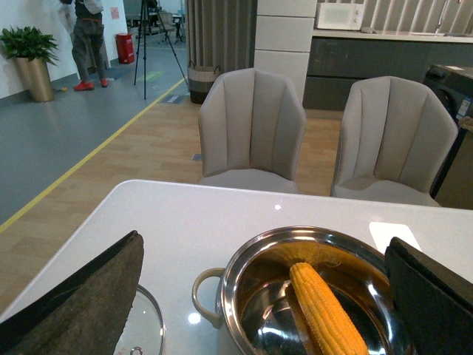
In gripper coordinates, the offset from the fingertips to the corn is 109mm to the right, 259mm down and 136mm forward.
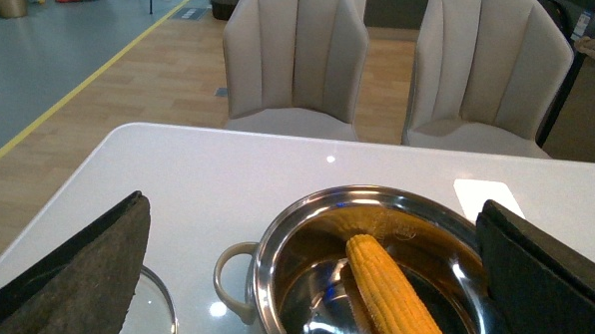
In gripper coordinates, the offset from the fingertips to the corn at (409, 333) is 109mm to the right, 258mm down and 128mm forward.
